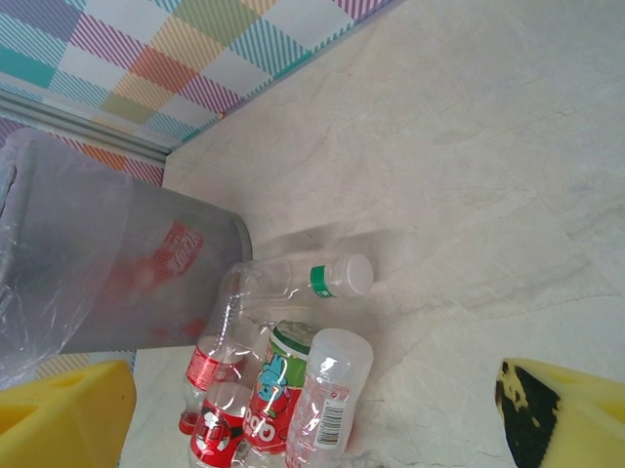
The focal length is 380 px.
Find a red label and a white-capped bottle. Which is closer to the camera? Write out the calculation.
Red label: at (218, 434), depth ≈ 41.5 cm
White-capped bottle: at (342, 355), depth ≈ 32.7 cm
Depths: 32.7 < 41.5
Closer: white-capped bottle
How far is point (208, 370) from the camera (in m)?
0.47
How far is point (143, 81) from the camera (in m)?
0.67
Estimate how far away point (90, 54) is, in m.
0.60
